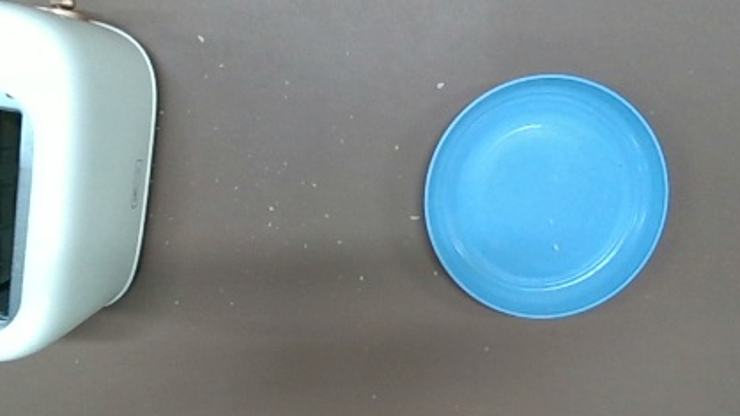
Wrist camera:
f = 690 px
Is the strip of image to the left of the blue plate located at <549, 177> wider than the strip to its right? Yes.
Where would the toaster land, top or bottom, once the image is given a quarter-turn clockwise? Top.
